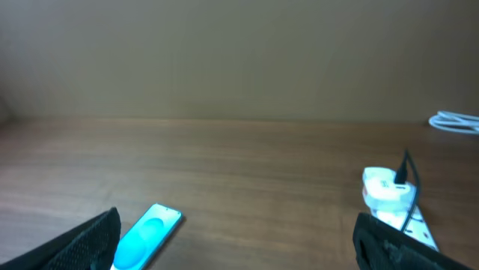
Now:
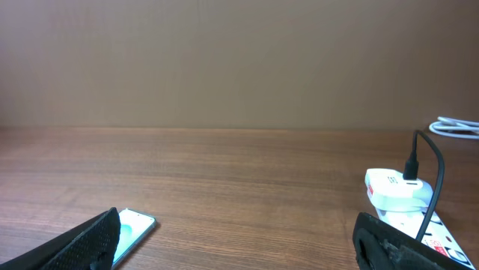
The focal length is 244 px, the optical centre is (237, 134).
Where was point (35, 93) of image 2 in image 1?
[55, 86]
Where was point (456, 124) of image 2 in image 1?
[455, 120]
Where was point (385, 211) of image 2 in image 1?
[376, 210]
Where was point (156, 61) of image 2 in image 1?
[169, 58]
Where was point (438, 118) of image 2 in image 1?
[438, 113]
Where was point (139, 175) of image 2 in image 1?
[162, 169]
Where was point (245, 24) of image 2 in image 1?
[255, 23]
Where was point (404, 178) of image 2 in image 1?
[394, 182]
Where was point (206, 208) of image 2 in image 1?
[223, 202]
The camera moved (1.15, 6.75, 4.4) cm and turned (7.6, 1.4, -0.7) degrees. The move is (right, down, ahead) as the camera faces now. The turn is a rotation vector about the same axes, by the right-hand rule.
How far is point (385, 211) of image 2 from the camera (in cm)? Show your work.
Match in image 1: (376, 210)
Lens distortion: small
With the camera's turn undone = (376, 210) rotated by (-7.6, -1.4, 0.7) degrees = (374, 248)
Disparity in y = 248 − 211 = 37 px
Pixels from centre = 248 − 134 = 114 px
Depth = (focal length × move down − pixels from centre × move ahead) ÷ disparity = (244 × 6.75 − 114 × 4.4) ÷ 37 = (1647 − 501.6) ÷ 37 = 1145.4 ÷ 37 = 31.0 cm
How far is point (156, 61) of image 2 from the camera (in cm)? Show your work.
Match in image 1: (169, 58)
Lens distortion: small
With the camera's turn undone = (169, 58) rotated by (-7.6, -1.4, 0.7) degrees = (166, 91)
Disparity in y = 91 − 61 = 30 px
Pixels from centre = 91 − 134 = -43 px
Depth = (focal length × move down − pixels from centre × move ahead) ÷ disparity = (244 × 6.75 − (-43) × 4.4) ÷ 30 = (1647 − (-189.2)) ÷ 30 = 1836.2 ÷ 30 = 61.2 cm
